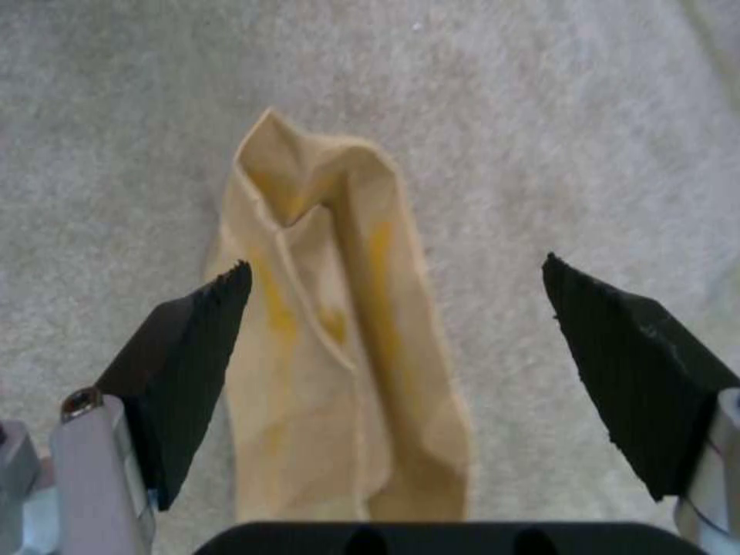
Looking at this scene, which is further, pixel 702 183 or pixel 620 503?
pixel 702 183

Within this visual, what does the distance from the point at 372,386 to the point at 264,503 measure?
80 millimetres

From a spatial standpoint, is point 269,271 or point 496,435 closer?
point 269,271

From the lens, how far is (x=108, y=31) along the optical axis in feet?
0.767

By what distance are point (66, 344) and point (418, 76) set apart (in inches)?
10.97

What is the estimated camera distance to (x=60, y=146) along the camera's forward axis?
21.0 centimetres

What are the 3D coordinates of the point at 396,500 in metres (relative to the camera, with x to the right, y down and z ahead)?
(0.015, 0.102, 0.222)

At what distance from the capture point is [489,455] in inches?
10.38

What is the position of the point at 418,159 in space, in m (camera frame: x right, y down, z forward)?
(0.036, -0.066, 0.298)

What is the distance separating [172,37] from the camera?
9.75 inches

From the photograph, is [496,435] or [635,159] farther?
[635,159]

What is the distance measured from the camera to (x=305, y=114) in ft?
0.890

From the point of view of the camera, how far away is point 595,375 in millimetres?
101

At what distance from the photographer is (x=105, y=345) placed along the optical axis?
0.647ft

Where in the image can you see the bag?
[339, 340]

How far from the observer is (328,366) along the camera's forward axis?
0.193m

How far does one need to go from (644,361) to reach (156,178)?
244mm

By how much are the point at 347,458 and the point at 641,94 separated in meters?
0.471
